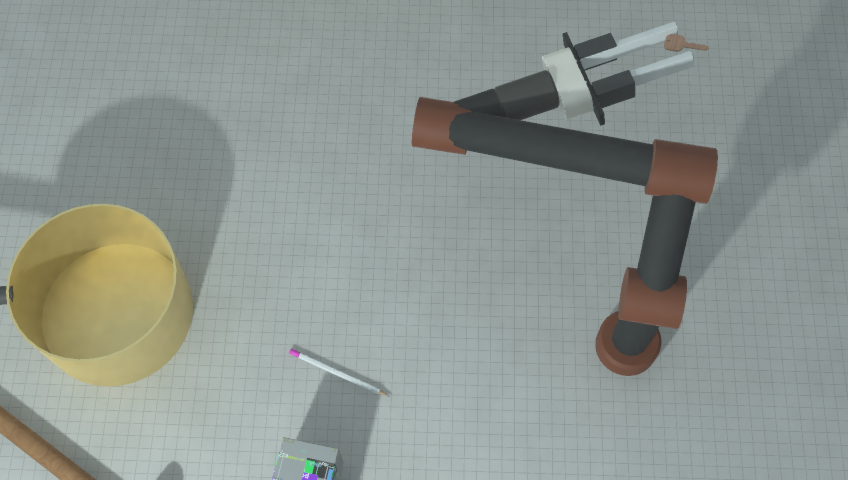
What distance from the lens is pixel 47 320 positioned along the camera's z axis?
1391 millimetres

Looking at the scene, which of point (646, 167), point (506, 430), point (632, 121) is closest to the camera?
point (646, 167)

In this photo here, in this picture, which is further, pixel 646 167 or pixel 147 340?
pixel 147 340

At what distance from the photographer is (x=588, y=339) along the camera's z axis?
1.382 meters

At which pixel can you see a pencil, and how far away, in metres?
(337, 372), 1.360 metres

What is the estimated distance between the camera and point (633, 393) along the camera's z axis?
1.354m

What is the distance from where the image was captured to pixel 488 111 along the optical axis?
127.1cm

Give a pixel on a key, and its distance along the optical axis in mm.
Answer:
(680, 43), 1287 mm

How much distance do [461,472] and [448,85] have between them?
0.539m

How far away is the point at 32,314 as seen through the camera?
1.359 metres

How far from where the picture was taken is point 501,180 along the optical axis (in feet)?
4.826

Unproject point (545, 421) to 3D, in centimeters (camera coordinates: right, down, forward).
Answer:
(14.9, 22.2, 134.1)

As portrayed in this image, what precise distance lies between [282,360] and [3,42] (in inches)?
24.91

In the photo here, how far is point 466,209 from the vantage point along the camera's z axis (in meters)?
1.454

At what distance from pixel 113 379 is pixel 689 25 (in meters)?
0.925

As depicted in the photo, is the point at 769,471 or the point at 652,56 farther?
the point at 652,56

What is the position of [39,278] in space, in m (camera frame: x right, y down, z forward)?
(-0.482, 0.048, 1.373)

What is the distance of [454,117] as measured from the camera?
4.151 ft

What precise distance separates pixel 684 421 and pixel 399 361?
0.358 m
